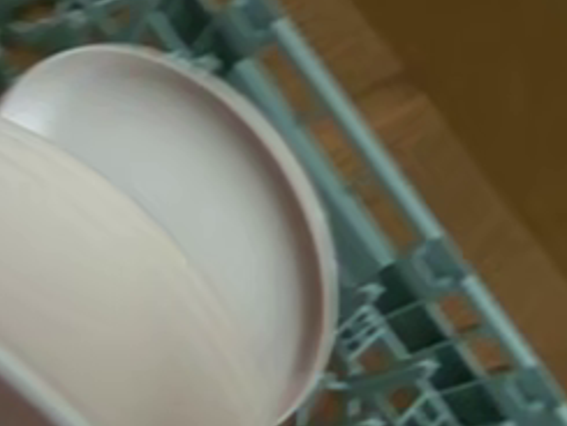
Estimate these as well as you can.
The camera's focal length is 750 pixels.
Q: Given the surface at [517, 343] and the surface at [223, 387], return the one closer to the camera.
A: The surface at [223, 387].
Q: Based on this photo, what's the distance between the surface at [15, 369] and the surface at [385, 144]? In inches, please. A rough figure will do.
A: Around 21 inches.
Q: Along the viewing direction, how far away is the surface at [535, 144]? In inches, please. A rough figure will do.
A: Around 23 inches.
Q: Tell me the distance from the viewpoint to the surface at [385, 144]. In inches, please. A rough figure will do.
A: Around 23 inches.
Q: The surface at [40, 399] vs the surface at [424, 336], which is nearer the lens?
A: The surface at [40, 399].
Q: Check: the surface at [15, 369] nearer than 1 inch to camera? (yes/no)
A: No.
